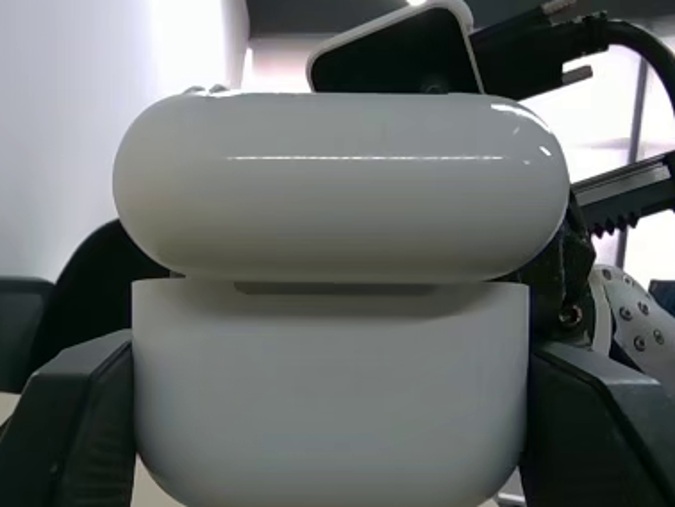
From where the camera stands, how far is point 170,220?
74mm

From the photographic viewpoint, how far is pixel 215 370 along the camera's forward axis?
84 millimetres

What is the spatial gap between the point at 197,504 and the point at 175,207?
0.039 m

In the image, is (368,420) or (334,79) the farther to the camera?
(334,79)

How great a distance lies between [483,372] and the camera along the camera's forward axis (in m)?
0.086

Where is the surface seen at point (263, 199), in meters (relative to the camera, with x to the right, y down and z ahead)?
(-0.008, -0.006, 0.074)

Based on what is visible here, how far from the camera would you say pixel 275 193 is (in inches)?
2.93

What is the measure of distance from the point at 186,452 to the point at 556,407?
0.045 metres

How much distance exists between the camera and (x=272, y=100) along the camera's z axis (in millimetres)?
79

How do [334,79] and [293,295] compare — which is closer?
[293,295]

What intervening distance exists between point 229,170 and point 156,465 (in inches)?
1.54

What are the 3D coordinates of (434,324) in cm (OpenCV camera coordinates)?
(1.2, 0.9, 8.6)

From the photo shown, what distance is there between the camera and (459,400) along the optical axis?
85 millimetres

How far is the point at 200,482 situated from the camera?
0.084 m

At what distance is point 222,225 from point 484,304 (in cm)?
3.3

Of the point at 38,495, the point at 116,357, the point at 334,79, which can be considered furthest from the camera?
the point at 334,79

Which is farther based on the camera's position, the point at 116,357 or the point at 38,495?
the point at 116,357

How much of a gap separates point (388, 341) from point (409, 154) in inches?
0.91

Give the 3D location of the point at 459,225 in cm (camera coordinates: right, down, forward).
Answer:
(1.3, -0.3, 7.7)

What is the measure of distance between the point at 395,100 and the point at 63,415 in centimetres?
4.9

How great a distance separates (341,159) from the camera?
2.97 inches

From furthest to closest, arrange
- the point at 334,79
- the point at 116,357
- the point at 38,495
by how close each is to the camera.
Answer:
1. the point at 334,79
2. the point at 116,357
3. the point at 38,495

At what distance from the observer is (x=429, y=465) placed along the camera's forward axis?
85 mm
